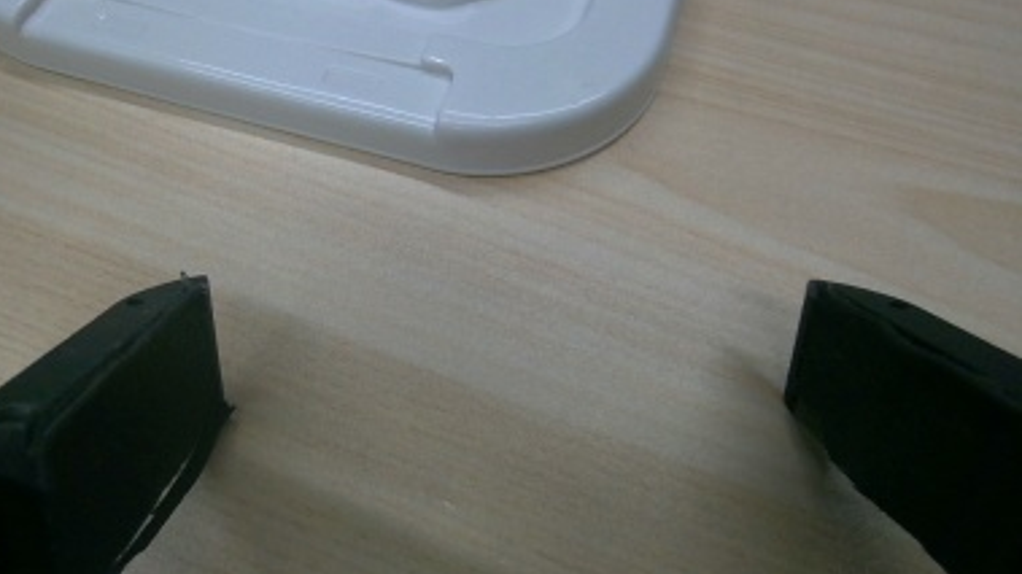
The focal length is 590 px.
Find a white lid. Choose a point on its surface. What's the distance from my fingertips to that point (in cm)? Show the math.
Where the fingertips would meet: pixel (495, 292), depth ≈ 11.2 cm
White lid: pixel (457, 52), depth ≈ 11.6 cm
Ahead = object depth - fingertip depth = 11.6 - 11.2 = 0.4 cm
Right of the fingertips ≈ -0.7 cm
Down from the fingertips ≈ -4.7 cm
Straight-line distance = √(ahead² + right² + down²) = √(0.4² + (-0.7)² + (-4.7)²) = 4.8 cm
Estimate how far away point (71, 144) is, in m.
0.122
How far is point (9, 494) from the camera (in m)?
0.052
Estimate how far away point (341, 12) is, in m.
0.130
